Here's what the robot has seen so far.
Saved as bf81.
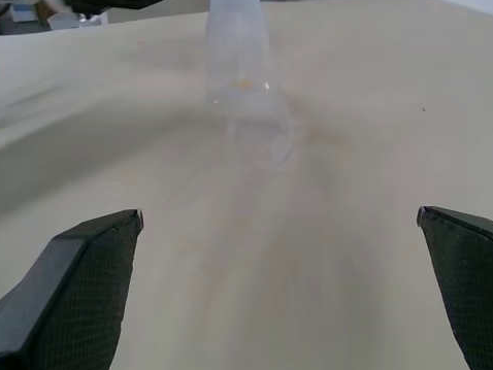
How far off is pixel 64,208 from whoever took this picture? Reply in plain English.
I'd estimate 29.7 centimetres.
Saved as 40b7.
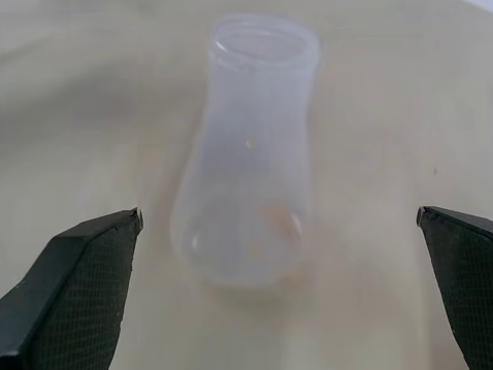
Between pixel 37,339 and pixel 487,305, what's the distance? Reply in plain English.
They're about 7.3 centimetres apart.
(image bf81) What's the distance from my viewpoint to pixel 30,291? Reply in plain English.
It's about 6.3 centimetres away.
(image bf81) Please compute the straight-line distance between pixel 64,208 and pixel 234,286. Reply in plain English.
14.6 centimetres
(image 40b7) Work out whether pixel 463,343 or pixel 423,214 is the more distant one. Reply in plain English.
That's pixel 423,214.
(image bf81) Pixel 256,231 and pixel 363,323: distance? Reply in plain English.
Estimated: 9.3 centimetres.
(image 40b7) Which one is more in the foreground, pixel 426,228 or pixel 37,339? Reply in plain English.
Pixel 37,339 is nearer the lens.
